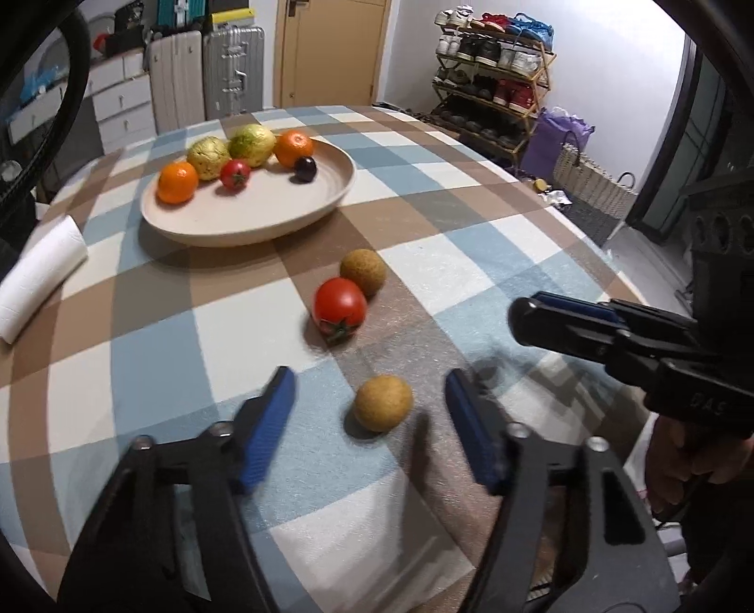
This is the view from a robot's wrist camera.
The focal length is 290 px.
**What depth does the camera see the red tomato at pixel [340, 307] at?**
0.167 meters

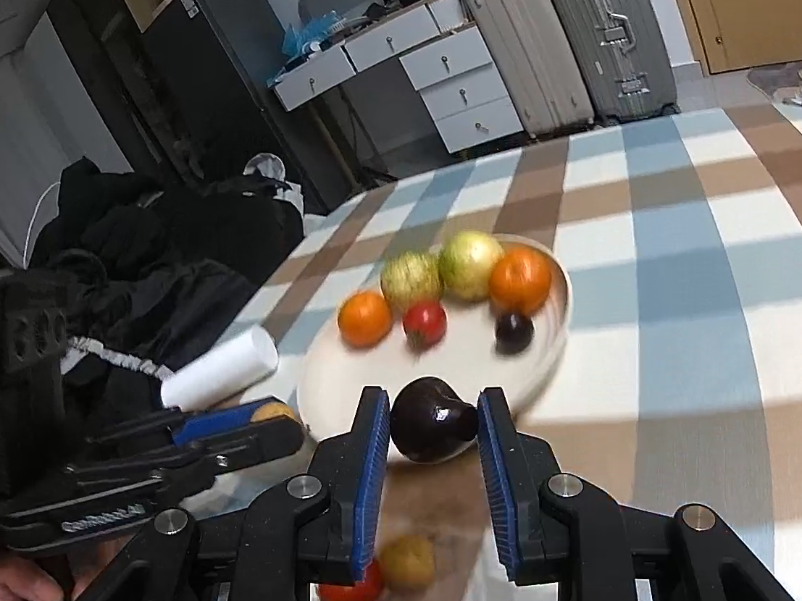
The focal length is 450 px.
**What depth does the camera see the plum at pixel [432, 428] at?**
0.124 meters

